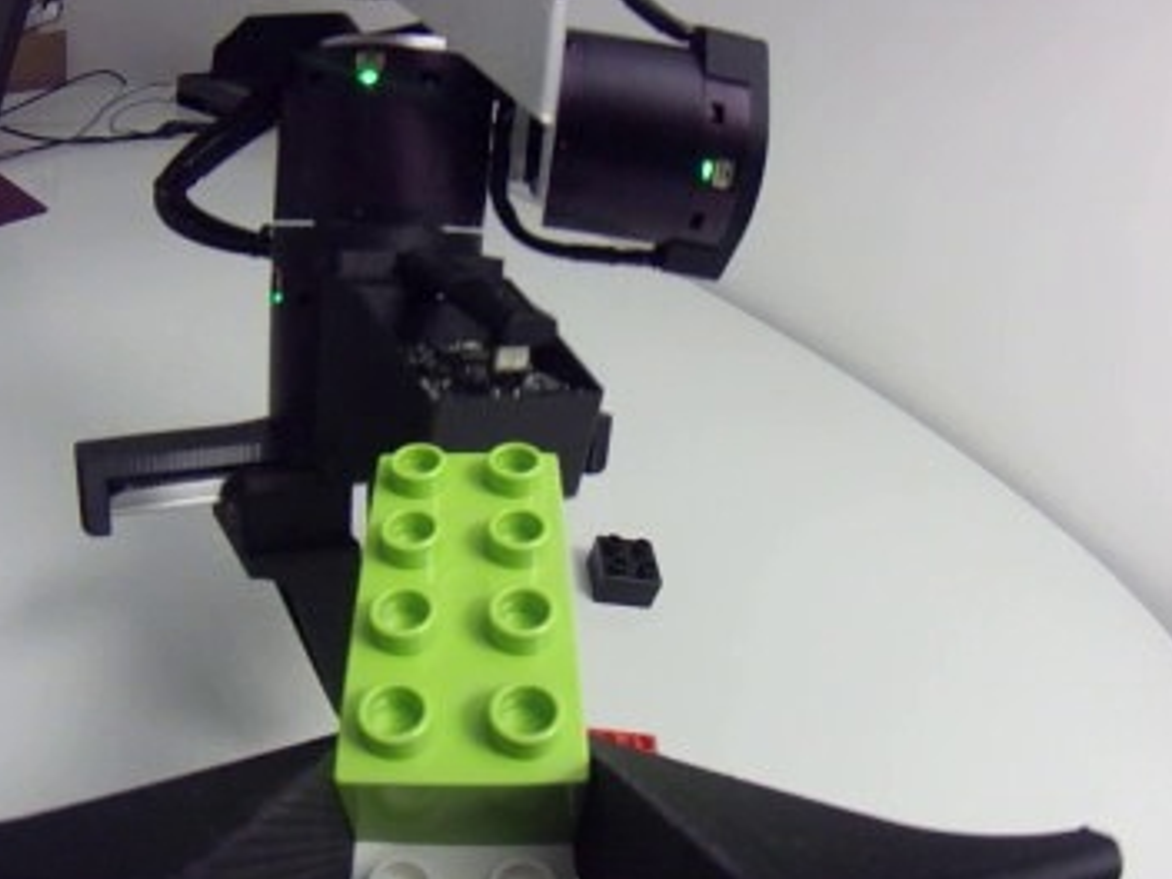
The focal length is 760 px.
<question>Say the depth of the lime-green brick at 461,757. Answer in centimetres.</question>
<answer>9.5</answer>
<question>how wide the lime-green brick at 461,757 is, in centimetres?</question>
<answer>3.2</answer>
